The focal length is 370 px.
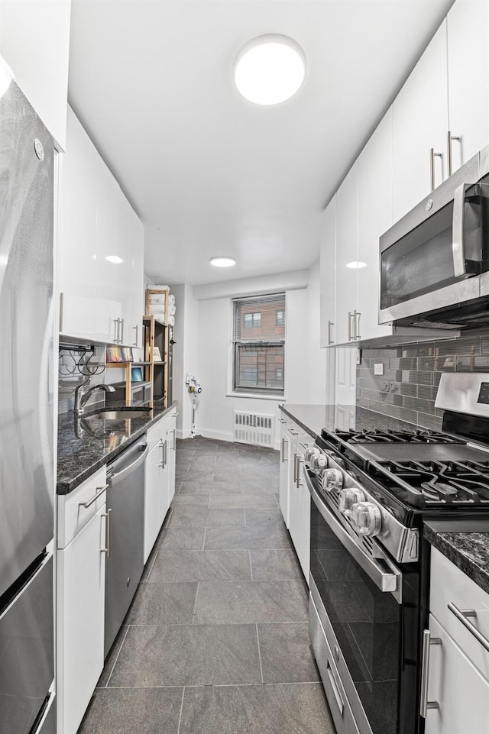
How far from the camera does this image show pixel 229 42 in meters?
1.46

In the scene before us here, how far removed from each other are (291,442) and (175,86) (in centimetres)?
208

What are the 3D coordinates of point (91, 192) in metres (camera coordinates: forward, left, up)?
(1.98, 0.83, 0.95)

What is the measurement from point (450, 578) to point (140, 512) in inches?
63.6

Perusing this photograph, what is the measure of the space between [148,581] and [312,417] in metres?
1.36

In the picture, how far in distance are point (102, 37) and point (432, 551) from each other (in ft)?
6.62

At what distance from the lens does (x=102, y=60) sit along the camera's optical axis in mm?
1546

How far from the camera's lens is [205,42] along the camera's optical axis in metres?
1.46

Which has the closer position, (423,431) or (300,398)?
(423,431)

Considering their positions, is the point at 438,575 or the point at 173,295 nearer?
the point at 438,575

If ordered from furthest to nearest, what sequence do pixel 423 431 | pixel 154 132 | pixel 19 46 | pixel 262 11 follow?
1. pixel 154 132
2. pixel 423 431
3. pixel 262 11
4. pixel 19 46

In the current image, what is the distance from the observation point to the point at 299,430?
2230 mm

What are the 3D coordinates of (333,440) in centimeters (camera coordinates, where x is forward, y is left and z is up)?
(144, -35, -29)

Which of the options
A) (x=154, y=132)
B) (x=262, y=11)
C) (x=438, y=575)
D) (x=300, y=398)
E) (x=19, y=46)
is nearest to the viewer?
(x=438, y=575)

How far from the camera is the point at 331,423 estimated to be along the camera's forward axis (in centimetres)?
205

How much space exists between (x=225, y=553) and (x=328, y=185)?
8.73 ft

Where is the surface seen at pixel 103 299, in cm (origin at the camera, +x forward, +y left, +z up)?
(218, 84, 41)

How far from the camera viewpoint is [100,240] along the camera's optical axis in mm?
2137

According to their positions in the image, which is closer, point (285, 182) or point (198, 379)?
point (285, 182)

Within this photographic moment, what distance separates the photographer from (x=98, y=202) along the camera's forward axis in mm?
2092

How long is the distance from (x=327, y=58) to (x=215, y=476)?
364cm

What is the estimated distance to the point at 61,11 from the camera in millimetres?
1053

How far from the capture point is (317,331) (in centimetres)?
484
